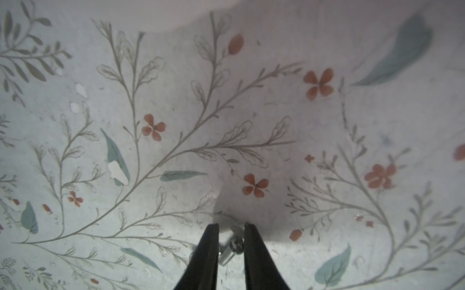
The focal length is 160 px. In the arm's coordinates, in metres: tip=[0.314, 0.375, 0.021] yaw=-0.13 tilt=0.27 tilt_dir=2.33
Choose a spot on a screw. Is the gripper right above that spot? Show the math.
Screw: pixel (235, 248)
Where the gripper would land: (233, 226)
Offset right in the picture ≈ 0.002 m
Offset up in the picture ≈ -0.014 m
Picture right, in the arm's axes = (cos(yaw), sin(yaw)) = (cos(-0.13), sin(-0.13)) = (0.992, -0.130)
Picture up, in the arm's axes = (-sin(yaw), cos(yaw)) = (0.130, 0.992)
Move = offset right × picture right + offset up × picture up = 0.002 × (0.992, -0.130) + (-0.014) × (0.130, 0.992) = (0.000, -0.014) m
New position = tip + move = (0.314, 0.375) + (0.000, -0.014) = (0.314, 0.361) m
Length of the move = √(0.000² + (-0.014)²) = 0.014 m
Lined up (within 0.02 m)? 0.014 < 0.02, so yes
